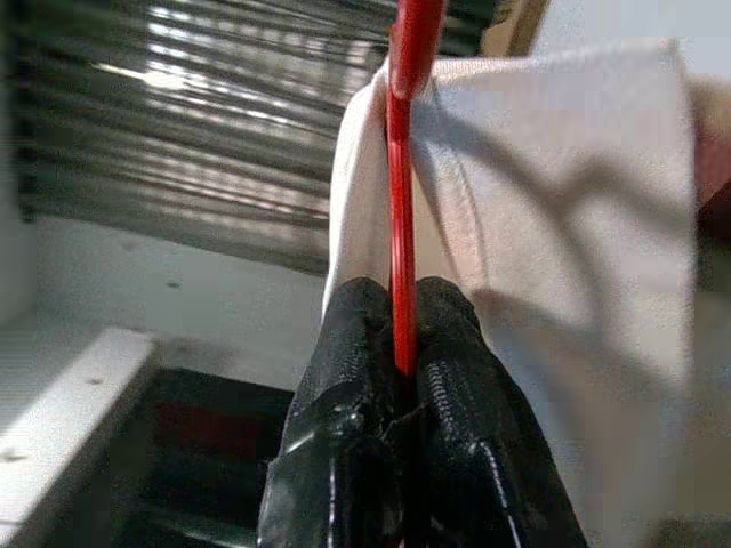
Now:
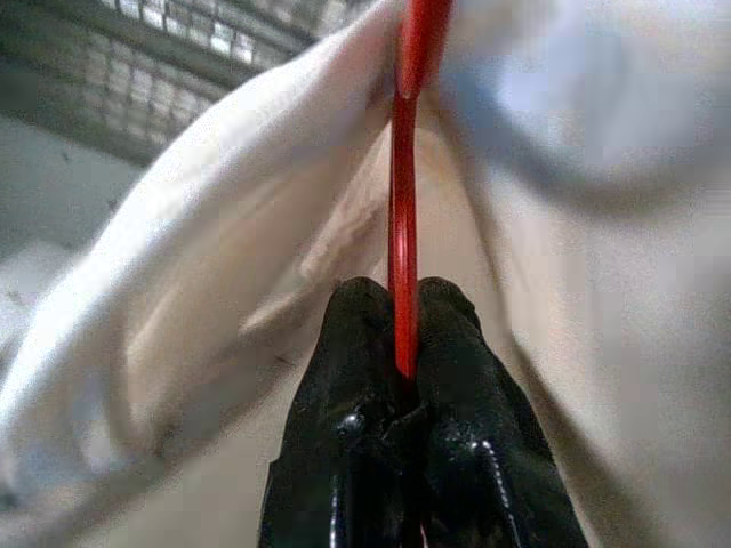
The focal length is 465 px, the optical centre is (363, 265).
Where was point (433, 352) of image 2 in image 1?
on the gripper
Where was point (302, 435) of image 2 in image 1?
on the gripper
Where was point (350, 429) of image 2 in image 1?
on the gripper
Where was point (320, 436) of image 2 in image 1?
on the gripper
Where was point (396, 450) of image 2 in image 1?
on the gripper
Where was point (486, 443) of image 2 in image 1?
on the gripper
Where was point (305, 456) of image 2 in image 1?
on the gripper
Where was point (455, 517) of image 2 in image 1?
on the gripper
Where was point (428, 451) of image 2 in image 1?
on the gripper
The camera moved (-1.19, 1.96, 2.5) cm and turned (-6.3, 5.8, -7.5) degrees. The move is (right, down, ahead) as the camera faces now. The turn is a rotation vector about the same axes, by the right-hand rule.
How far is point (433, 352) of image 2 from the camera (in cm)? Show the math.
Same point in image 1: it moves with the camera, so can't triangulate
Estimated depth ≈ 7.0 cm
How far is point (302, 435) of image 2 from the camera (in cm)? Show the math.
Same point in image 1: it moves with the camera, so can't triangulate
Estimated depth ≈ 6.0 cm
